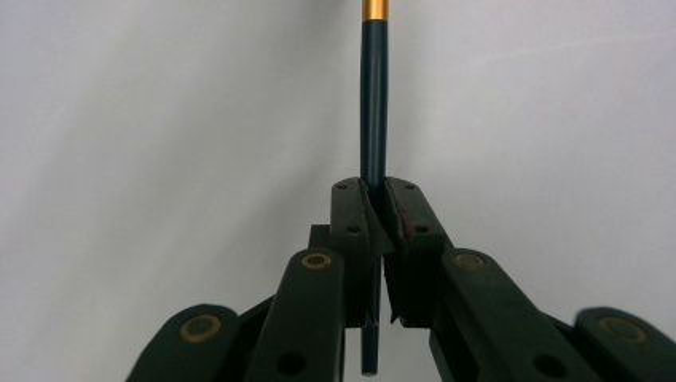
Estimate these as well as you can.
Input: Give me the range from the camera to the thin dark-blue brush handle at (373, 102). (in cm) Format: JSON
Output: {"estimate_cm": 9}
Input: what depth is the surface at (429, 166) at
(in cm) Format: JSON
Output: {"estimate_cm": 13}
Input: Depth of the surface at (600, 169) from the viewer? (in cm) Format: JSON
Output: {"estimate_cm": 13}
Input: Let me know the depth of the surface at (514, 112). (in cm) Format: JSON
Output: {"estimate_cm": 13}
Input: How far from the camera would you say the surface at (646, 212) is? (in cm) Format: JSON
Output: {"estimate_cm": 13}
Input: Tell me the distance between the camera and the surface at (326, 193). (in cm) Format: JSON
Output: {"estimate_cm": 13}
